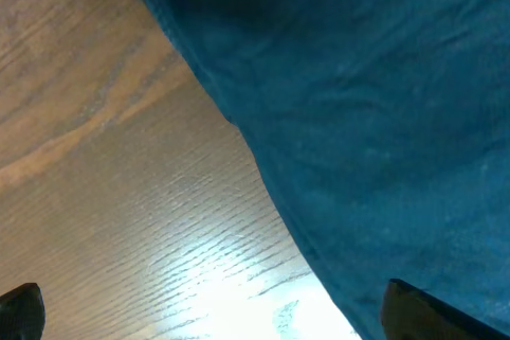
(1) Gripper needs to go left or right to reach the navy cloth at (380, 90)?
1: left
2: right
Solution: 2
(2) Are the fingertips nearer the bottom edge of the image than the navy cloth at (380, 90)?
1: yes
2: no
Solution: 1
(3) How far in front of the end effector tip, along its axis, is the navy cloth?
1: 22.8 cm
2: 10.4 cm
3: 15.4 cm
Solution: 3
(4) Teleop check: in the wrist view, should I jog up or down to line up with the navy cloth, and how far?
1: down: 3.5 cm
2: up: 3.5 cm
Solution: 2
